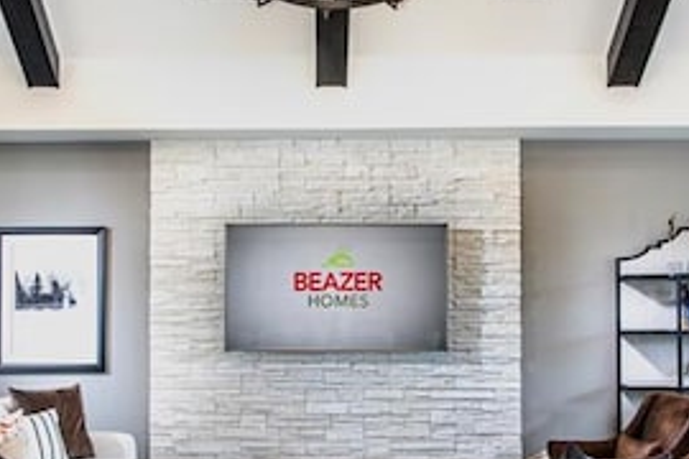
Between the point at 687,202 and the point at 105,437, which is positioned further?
the point at 687,202

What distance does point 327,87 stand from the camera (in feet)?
18.4

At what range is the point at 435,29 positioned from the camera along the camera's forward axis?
5.50m

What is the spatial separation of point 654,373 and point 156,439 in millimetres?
3560

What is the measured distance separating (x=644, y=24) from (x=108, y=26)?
3285 millimetres

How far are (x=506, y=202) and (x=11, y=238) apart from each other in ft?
11.6

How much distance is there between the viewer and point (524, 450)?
5.86 metres

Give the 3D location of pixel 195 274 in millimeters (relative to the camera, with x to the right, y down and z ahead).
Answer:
(-1043, 323, 5767)

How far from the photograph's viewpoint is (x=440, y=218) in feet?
19.2

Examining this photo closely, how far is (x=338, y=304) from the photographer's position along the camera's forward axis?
563 cm

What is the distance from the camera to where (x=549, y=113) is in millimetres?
5648

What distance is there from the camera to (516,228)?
587 centimetres

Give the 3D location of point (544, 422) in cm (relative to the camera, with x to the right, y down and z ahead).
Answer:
(144, 139, 590)

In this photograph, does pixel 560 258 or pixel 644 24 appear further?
pixel 560 258

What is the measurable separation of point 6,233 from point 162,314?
1.31 meters

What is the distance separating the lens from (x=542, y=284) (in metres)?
6.04

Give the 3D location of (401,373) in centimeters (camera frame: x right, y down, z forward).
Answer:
(40, 101, 572)

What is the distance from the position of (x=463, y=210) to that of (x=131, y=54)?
8.08 feet

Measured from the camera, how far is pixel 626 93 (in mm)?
5662

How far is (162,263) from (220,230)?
47cm
